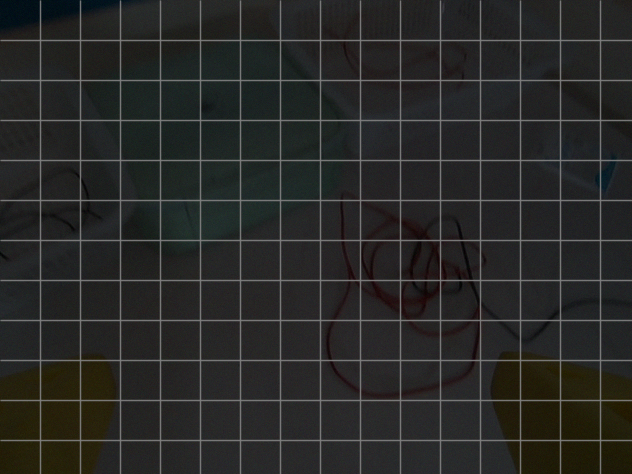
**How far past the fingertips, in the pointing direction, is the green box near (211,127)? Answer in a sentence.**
Looking down the gripper's axis, the fingertips are behind the green box near (211,127) by 14.9 inches.

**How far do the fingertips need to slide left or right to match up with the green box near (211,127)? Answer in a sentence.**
In the left-right direction, the green box near (211,127) is displaced from the claw by 3.8 inches left.

